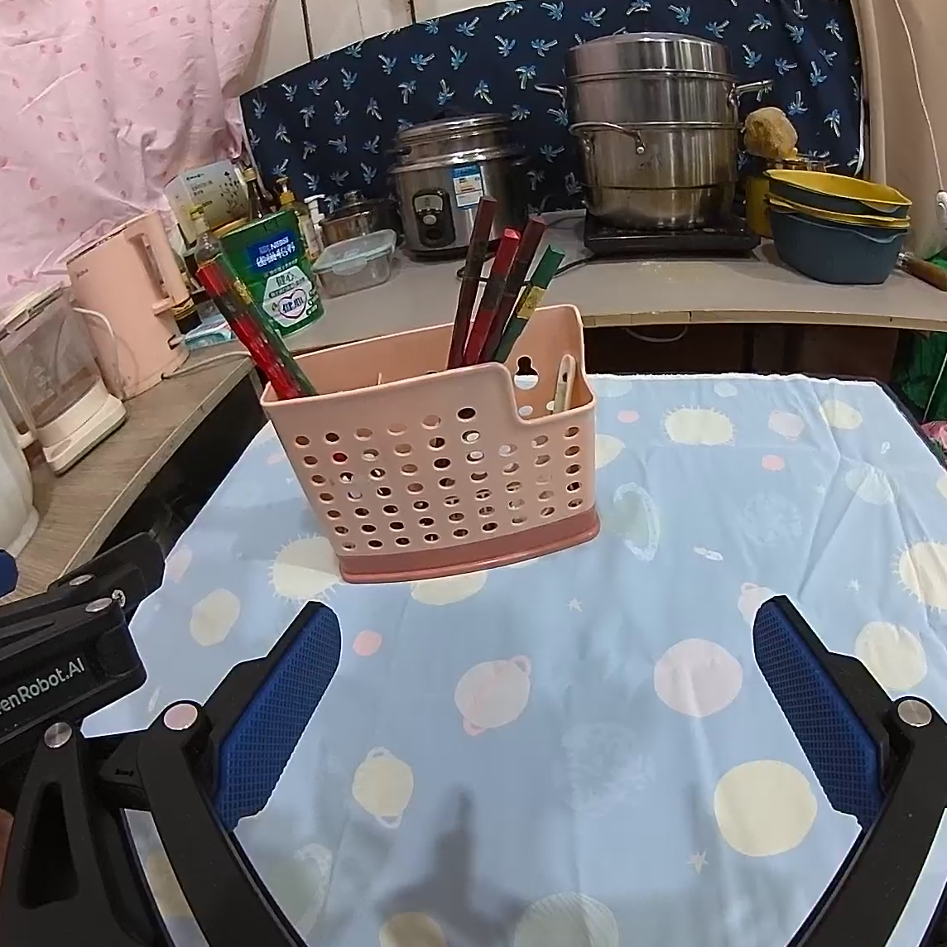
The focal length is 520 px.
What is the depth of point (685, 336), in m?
0.690
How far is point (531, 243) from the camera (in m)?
0.208
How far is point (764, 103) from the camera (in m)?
0.809
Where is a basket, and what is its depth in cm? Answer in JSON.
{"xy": [427, 469], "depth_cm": 28.3}
